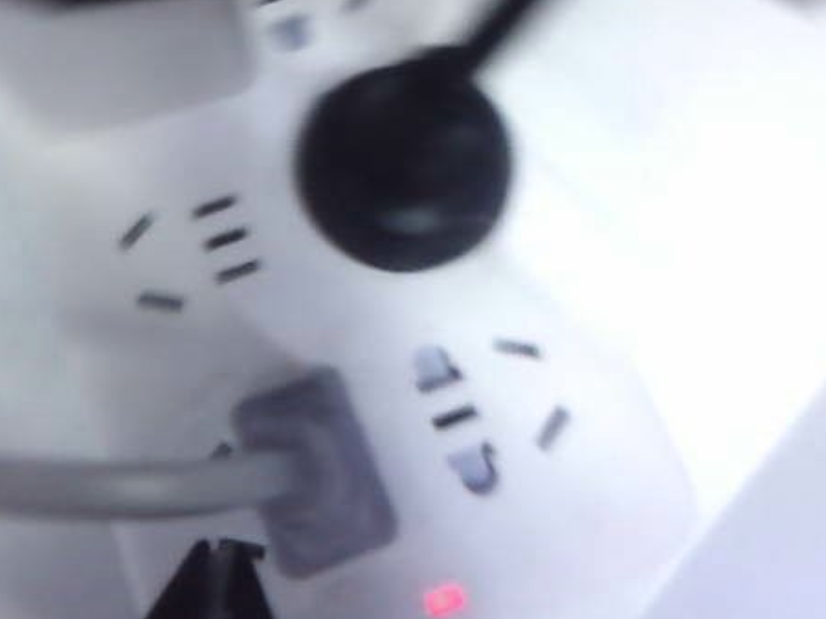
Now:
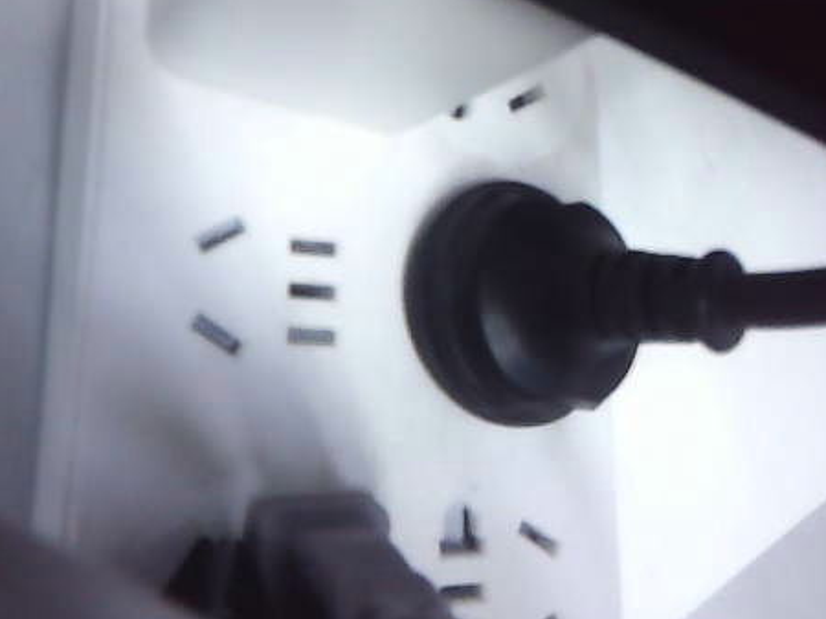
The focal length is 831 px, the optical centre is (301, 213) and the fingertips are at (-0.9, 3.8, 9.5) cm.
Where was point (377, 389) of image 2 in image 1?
[310, 287]
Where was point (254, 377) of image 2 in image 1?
[202, 319]
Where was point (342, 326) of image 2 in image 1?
[261, 253]
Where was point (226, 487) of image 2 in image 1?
[208, 402]
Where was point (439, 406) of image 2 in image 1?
[372, 278]
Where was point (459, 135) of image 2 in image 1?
[305, 60]
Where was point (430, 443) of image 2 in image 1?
[375, 309]
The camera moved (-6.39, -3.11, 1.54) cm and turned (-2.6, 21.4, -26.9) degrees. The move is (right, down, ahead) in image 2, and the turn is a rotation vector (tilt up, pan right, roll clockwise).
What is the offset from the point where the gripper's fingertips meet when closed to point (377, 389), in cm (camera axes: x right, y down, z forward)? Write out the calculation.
Match in image 1: (310, 287)
Lens distortion: small
Without the rotation = (310, 287) rotated by (2.6, -21.4, 26.9) degrees = (-31, 174)
Shift in x = -31 − 377 = -408 px
Pixels from centre = -31 − 301 = -332 px
Depth = (focal length × move right − pixels from centre × move ahead) ÷ shift = (831 × (-6.39) − (-332) × 1.54) ÷ (-408) = (-5310.09 − (-511.28)) ÷ (-408) = -4798.81 ÷ (-408) = 11.8 cm
Right of the camera = (x − centre x) × depth ÷ focal length = (377 − 301) × 11.8 ÷ 831 = 1.1 cm
Down from the camera = (y − centre y) × depth ÷ focal length = (389 − 213) × 11.8 ÷ 831 = 2.5 cm
Offset = (right, down, depth) − fingertips = (1.1, 2.5, 11.8) − (-0.9, 3.8, 9.5) = (2.0, -1.3, 2.3) cm
Between the fingers? no
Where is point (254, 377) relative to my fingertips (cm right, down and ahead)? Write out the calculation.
Match in image 1: (202, 319)
Lens distortion: small
Without the rotation = (202, 319) rotated by (2.6, -21.4, 26.9) degrees = (-167, 151)
Shift in x = -167 − 254 = -421 px
Pixels from centre = -167 − 301 = -468 px
Depth = (focal length × move right − pixels from centre × move ahead) ÷ shift = (831 × (-6.39) − (-468) × 1.54) ÷ (-421) = (-5310.09 − (-720.72)) ÷ (-421) = -4589.37 ÷ (-421) = 10.9 cm
Right of the camera = (x − centre x) × depth ÷ focal length = (254 − 301) × 10.9 ÷ 831 = -0.6 cm
Down from the camera = (y − centre y) × depth ÷ focal length = (377 − 213) × 10.9 ÷ 831 = 2.2 cm
Offset = (right, down, depth) − fingertips = (-0.6, 2.2, 10.9) − (-0.9, 3.8, 9.5) = (0.3, -1.6, 1.4) cm
Between the fingers? no
